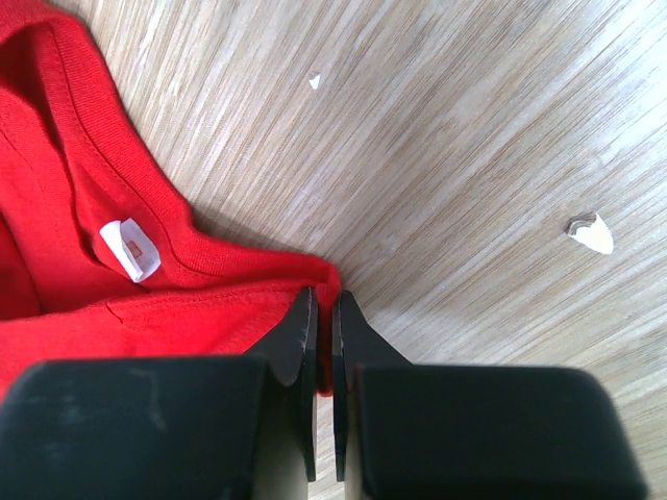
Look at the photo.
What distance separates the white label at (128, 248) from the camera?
0.162m.
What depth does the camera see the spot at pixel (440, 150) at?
0.117m.
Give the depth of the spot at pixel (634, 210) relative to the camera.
0.105m.
